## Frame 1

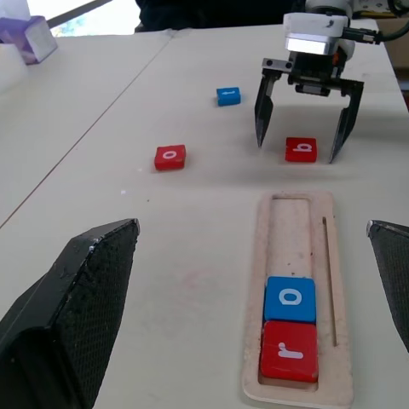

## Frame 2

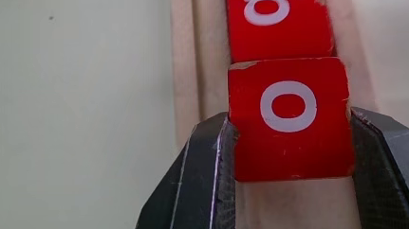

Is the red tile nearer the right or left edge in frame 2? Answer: right
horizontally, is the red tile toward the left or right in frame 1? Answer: right
